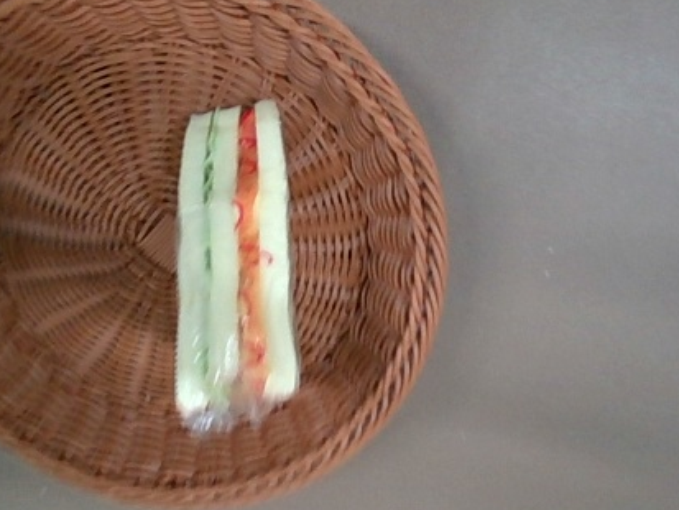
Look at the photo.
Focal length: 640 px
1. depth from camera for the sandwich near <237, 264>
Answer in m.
~0.276 meters
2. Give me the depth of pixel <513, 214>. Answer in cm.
~35.8 centimeters
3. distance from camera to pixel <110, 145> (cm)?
~33.8 centimeters
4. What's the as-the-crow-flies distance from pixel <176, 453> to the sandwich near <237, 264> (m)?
~0.153 meters
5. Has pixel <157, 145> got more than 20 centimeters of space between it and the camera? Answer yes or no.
Yes
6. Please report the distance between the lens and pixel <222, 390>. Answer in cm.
~25.2 centimeters
